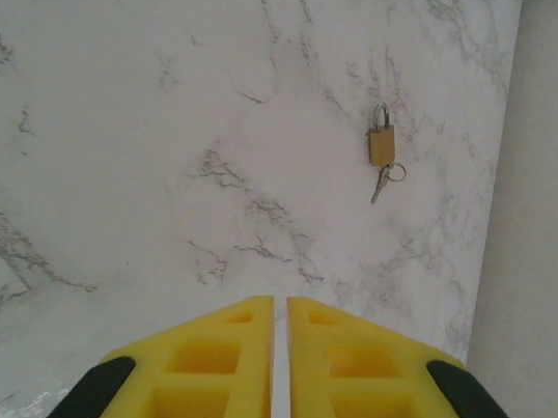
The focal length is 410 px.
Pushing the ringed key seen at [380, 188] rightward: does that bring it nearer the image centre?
no
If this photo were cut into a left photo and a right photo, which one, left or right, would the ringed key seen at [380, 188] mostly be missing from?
left
